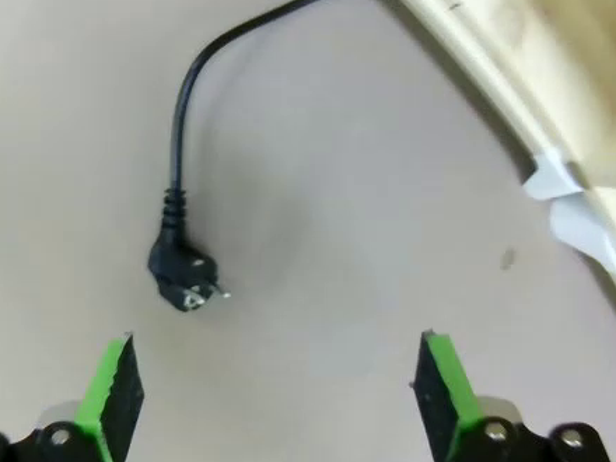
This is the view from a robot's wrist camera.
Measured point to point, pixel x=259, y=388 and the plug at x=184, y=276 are 10.1 cm apart.
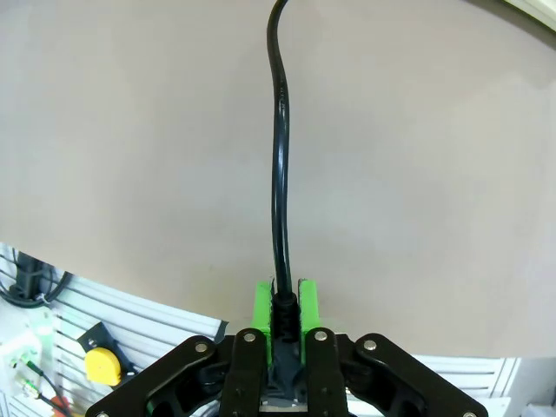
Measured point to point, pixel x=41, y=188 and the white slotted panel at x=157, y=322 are 24.1 cm apart.
